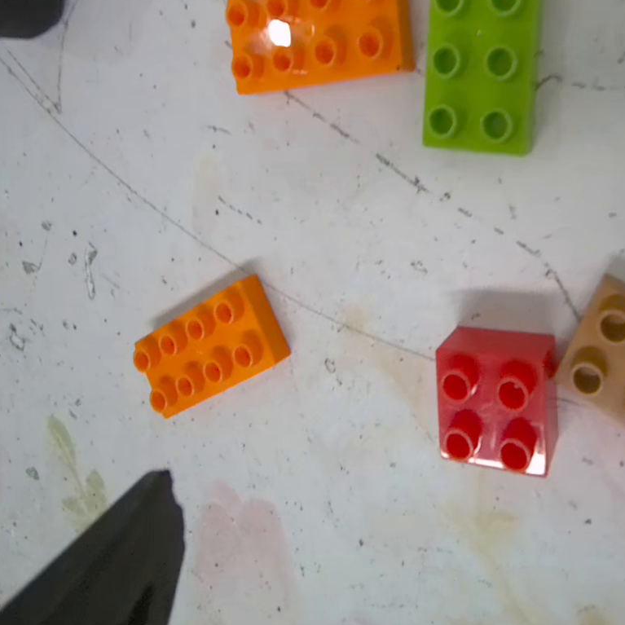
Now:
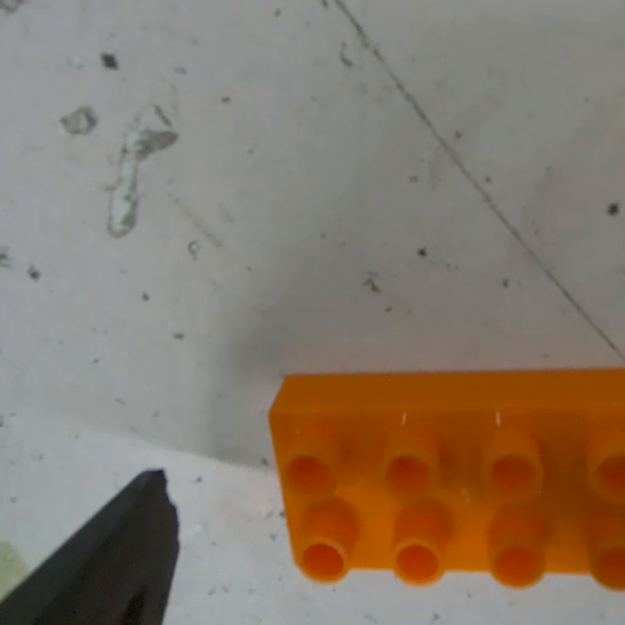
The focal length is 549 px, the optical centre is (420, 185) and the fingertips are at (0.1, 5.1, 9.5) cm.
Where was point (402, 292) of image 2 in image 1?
[173, 279]
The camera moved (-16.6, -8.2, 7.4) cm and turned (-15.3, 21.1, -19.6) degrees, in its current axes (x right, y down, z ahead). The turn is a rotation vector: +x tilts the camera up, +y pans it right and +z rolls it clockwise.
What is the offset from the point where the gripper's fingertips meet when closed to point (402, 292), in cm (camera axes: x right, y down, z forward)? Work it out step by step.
Same point in image 1: (173, 279)
Lens distortion: small
Corrected for the turn = (173, 279) rotated by (15.3, -21.1, 19.6) degrees = (-134, -21)
Disparity in x = -134 - 402 = -536 px
Pixels from centre = -134 - 420 = -554 px
Depth = (focal length * move right - pixels from centre * move ahead) / disparity = (549 * (-16.6) - (-554) * 7.4) / (-536) = (-9113.4 - (-4099.6)) / (-536) = -5013.8 / (-536) = 9.4 cm
Right of the camera = (x - centre x) * depth / focal length = (402 - 420) * 9.4 / 549 = -0.3 cm
Down from the camera = (y - centre y) * depth / focal length = (292 - 185) * 9.4 / 549 = 1.8 cm
From the fingertips = (right, down, depth) - fingertips = (-0.3, 1.8, 9.4) - (0.1, 5.1, 9.5) = (-0.4, -3.3, -0.1) cm
Between the fingers? no
